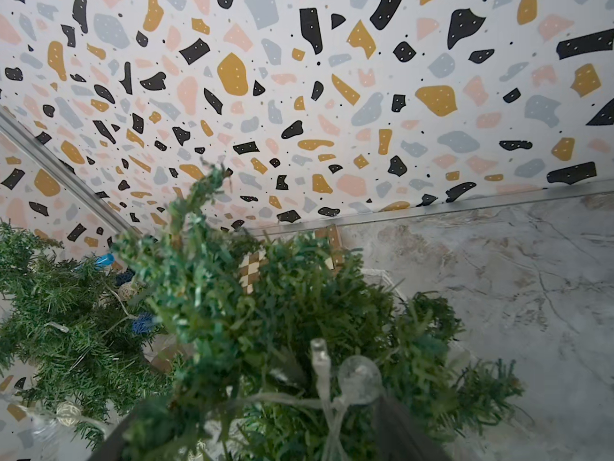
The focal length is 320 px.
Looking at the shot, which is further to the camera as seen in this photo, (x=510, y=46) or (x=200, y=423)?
(x=510, y=46)

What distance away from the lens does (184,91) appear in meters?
0.556

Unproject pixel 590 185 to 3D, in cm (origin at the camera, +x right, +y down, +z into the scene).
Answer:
(42.3, -6.3, 53.8)

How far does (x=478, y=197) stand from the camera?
2.016ft

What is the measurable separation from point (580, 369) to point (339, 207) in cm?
43.4

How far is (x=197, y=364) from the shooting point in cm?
10.2

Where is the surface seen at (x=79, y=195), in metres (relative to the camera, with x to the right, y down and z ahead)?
(-0.629, -0.091, 0.794)

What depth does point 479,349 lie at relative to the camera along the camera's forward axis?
1.458ft

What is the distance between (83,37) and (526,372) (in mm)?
810

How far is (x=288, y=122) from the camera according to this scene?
1.878 feet

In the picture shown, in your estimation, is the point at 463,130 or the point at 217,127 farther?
the point at 217,127

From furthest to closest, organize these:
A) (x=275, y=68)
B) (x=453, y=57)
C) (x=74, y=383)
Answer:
1. (x=275, y=68)
2. (x=453, y=57)
3. (x=74, y=383)

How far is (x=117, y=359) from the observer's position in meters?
0.405

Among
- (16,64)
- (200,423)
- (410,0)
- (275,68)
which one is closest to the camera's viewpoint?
(200,423)

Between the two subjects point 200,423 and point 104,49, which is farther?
point 104,49

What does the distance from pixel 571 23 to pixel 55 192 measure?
1038 millimetres

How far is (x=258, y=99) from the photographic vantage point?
0.549 metres

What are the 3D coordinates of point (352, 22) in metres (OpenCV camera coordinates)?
(0.059, -0.264, 0.445)

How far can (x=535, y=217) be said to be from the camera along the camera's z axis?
0.532 m

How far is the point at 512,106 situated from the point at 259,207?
0.492 metres

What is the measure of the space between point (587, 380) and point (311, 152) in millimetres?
476

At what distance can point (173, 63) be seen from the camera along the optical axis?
0.522 m

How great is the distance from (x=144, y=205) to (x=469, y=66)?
772mm
